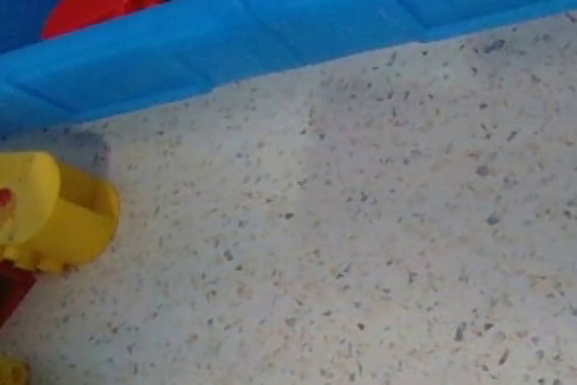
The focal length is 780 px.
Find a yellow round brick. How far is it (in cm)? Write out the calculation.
Location: (34, 206)
Opposite edges: (19, 268), (53, 154)
Size in the image = √((53 - 19)² + (268 - 154)²) = 119 px
Real size ≈ 4.8 cm
Depth = focal length × real size / size in the image = 780 × 4.8 / 119 = 31.5 cm
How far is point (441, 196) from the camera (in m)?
0.25
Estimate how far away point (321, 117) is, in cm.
28.3
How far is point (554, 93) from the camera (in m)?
0.24
